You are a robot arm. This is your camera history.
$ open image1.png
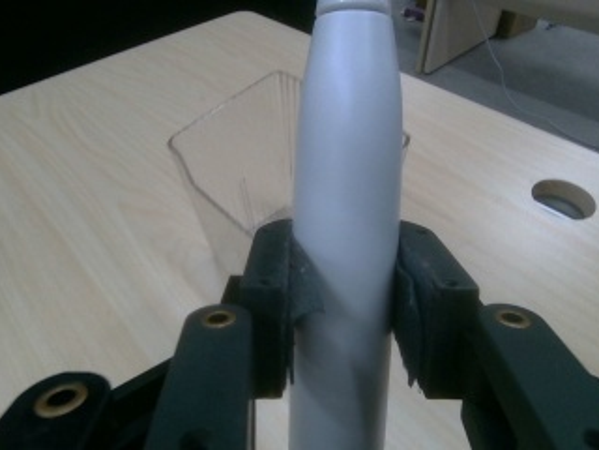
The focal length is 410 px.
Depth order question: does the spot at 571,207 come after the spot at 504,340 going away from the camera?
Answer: Yes.
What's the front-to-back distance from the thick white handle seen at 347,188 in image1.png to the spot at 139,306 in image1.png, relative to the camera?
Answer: 20.0 cm behind.
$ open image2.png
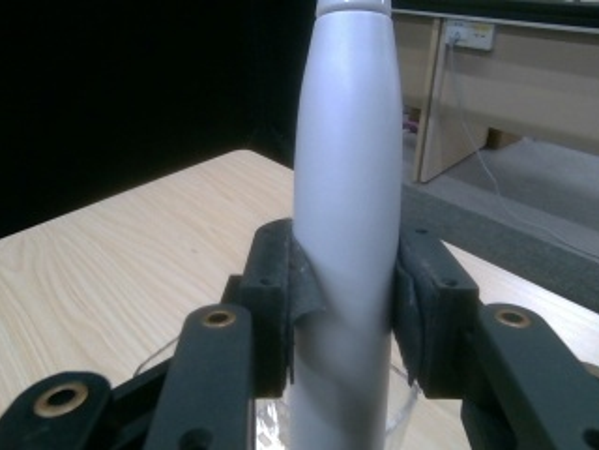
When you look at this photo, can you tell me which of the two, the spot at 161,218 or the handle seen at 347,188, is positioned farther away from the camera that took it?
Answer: I'd go with the spot at 161,218.
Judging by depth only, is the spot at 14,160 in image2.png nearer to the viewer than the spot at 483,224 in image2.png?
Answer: Yes.
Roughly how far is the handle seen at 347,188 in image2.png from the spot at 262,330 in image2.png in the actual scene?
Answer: Roughly 3.2 cm.
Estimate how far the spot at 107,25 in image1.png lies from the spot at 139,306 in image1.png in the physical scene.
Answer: About 53.0 cm, straight-line.
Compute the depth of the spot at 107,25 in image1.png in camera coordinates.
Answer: Somewhere near 62.2 cm.
